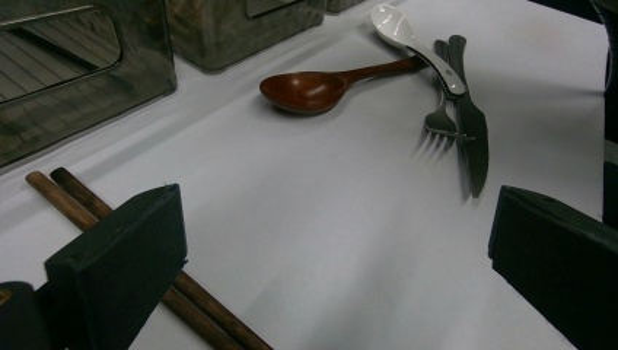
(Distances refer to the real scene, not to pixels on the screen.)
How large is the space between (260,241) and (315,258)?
0.027 meters

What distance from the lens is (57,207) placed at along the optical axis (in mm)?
143

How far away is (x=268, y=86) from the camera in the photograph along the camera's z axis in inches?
7.94

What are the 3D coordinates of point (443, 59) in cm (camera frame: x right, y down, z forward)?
(12.6, -10.9, 29.4)

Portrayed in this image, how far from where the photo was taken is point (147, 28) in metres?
0.172

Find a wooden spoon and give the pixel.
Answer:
(306, 91)

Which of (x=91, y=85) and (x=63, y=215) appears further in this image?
(x=91, y=85)

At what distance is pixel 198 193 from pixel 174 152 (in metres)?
0.033

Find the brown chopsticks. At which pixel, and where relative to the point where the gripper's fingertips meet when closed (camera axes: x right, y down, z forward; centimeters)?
(72, 200), offset (-11.9, 0.4, 3.2)

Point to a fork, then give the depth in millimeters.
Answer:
(439, 121), 227 millimeters

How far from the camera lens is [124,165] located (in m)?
0.166

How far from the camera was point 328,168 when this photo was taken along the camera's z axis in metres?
0.186

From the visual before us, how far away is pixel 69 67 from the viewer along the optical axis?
0.207m

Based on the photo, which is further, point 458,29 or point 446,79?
point 458,29

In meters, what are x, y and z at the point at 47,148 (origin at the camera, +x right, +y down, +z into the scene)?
(-0.136, -0.014, 0.163)

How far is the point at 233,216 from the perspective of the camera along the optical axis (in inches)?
6.11

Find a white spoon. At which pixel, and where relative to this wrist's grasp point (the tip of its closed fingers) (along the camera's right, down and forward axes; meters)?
(407, 37), offset (0.083, -0.137, 0.183)

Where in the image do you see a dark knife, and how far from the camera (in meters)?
(470, 124), 0.225 meters

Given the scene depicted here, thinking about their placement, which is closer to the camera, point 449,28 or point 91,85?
point 91,85

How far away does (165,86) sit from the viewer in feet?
0.663

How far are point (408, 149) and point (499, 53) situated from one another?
21.1cm
